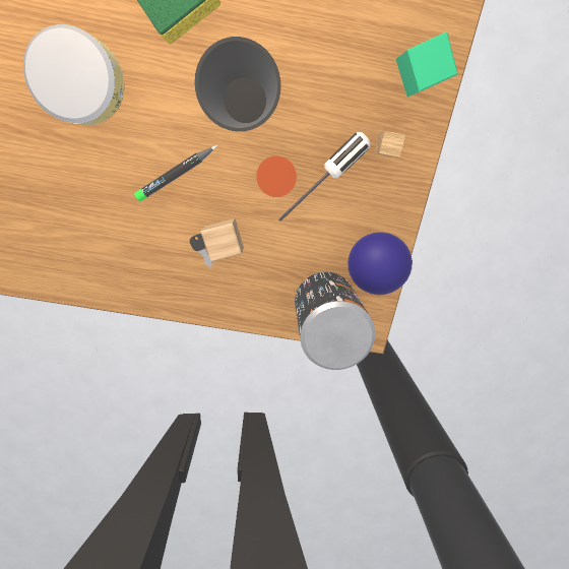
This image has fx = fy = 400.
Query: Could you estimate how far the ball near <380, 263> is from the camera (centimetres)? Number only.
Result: 40.6
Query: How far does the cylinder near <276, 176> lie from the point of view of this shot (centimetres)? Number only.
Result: 37.6
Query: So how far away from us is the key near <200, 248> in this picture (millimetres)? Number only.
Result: 462
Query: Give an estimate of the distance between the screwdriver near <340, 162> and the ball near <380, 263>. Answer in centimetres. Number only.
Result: 11.6
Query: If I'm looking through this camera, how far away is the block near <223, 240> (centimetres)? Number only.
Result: 42.7
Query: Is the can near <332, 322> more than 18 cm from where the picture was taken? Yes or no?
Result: yes
